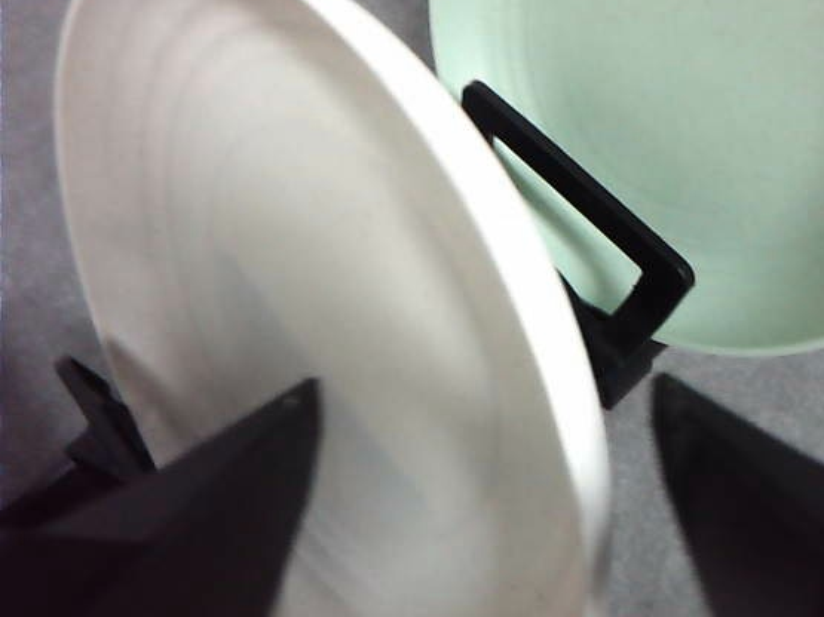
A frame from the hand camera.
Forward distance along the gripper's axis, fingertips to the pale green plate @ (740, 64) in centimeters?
10.6 cm

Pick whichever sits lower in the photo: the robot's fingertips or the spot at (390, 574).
the spot at (390, 574)

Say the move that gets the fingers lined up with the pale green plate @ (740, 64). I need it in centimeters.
right by 8.0 cm and up by 5.5 cm

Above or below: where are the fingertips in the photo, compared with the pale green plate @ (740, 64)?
below

